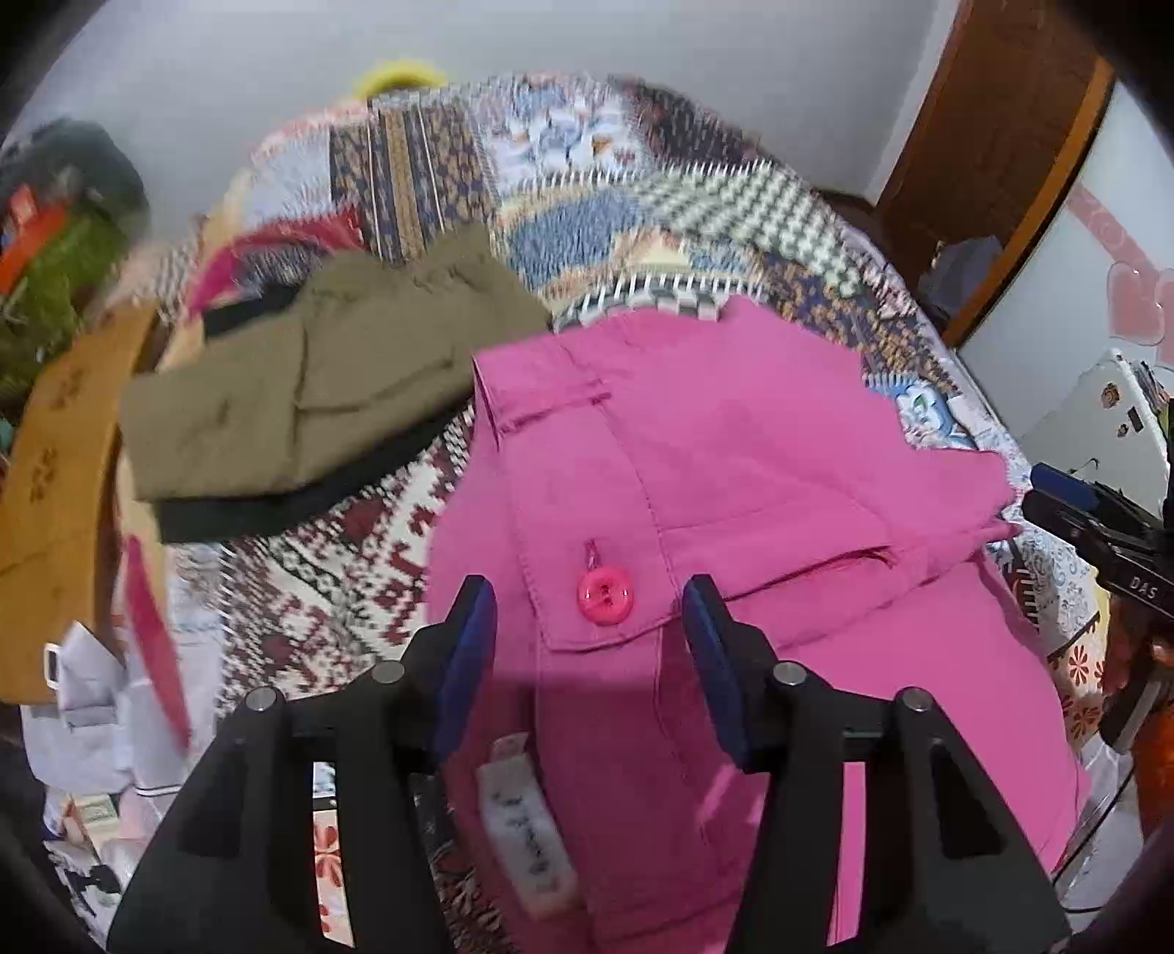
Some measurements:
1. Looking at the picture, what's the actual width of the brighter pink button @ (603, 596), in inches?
approximately 0.6 in
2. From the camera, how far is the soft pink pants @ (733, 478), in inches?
approximately 5.6 in
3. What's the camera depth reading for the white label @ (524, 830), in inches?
approximately 3.7 in
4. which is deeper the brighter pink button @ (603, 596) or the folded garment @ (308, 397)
the folded garment
